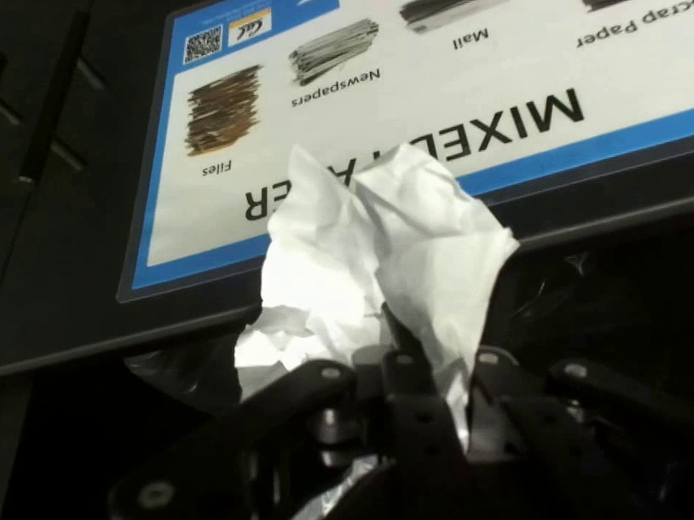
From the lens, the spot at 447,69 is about 26.0 cm away.
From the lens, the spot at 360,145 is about 25.4 cm away.
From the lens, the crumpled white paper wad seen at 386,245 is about 15.5 cm away.
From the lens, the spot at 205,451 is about 9.3 cm away.
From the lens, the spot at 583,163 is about 20.9 cm away.
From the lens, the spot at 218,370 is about 37.3 cm away.
